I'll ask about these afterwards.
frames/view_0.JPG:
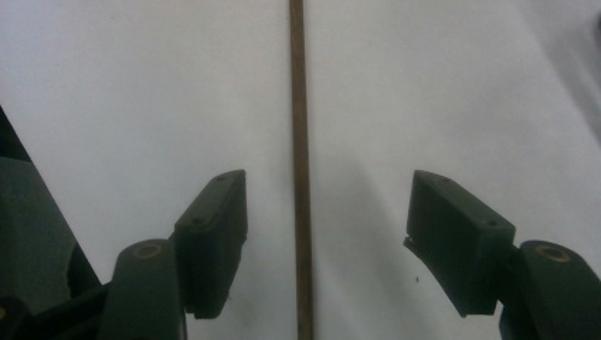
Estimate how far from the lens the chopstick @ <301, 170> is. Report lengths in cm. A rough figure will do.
13
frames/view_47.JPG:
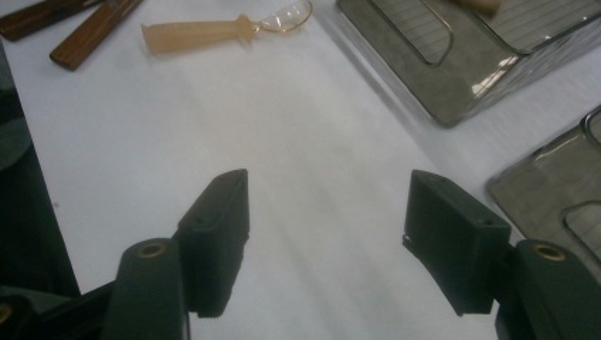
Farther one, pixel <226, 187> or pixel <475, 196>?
pixel <475, 196>
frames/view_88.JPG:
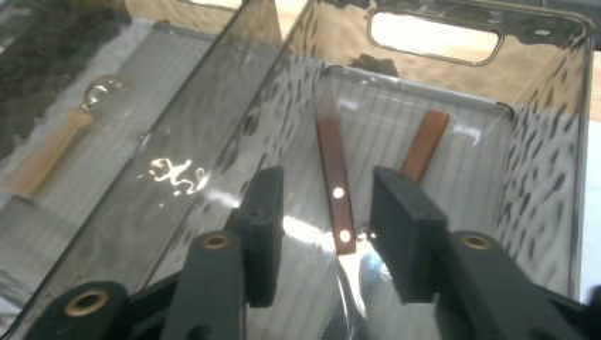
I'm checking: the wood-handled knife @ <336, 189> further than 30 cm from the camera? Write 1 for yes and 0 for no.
0
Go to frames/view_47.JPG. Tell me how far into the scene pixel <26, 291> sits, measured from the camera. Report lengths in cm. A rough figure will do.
21
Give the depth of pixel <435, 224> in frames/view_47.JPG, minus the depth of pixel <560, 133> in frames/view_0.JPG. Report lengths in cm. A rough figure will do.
-5
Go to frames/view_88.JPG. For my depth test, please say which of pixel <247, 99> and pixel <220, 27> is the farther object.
pixel <220, 27>
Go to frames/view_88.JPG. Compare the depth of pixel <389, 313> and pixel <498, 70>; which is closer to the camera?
pixel <389, 313>
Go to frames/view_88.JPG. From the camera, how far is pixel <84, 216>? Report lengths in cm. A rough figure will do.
23
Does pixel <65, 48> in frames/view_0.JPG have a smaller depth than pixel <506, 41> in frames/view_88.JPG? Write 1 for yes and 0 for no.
1
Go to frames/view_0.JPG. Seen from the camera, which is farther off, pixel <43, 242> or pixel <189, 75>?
pixel <43, 242>
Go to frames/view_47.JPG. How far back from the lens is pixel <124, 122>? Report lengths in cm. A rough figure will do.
20
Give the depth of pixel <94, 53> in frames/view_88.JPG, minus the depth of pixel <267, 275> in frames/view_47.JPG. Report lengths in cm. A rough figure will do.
12
